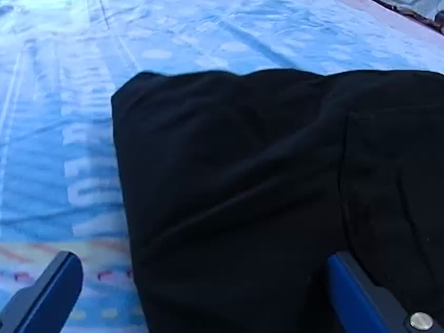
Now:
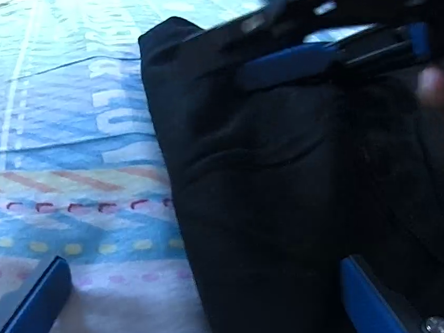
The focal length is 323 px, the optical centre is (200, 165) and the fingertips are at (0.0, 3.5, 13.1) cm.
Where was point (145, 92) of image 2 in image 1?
[116, 156]
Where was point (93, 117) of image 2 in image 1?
[64, 188]
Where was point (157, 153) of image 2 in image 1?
[123, 223]
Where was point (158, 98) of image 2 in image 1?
[128, 162]
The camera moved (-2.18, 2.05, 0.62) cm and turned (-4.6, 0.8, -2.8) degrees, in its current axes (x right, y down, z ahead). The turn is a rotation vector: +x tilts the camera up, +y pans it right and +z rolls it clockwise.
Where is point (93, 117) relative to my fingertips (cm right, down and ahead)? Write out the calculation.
Match in image 1: (64, 188)
Lens distortion: too large to triangulate
Estimated depth: about 16.2 cm
Right of the camera: about -5.7 cm
Down from the camera: about -2.5 cm
From the fingertips = (right, down, depth) - fingertips = (-5.7, -2.5, 16.2) - (0.0, 3.5, 13.1) = (-5.7, -6.0, 3.1) cm
Would closing now pinch that exact spot? no
